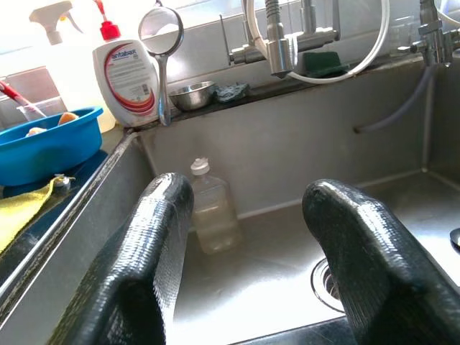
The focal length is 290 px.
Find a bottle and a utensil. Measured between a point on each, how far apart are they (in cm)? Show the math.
Bottle: pixel (214, 221), depth ≈ 50.5 cm
Utensil: pixel (195, 96), depth ≈ 48.3 cm
Difference across the image ≈ 21.5 cm
Depth difference = 50.5 - 48.3 = 2.2 cm
Straight-line distance = √(difference across the image² + depth difference²) = √(21.5² + 2.2²) = 21.6 cm
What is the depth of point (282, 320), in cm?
38.2
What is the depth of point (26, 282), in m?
0.180
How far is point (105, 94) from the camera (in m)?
0.465
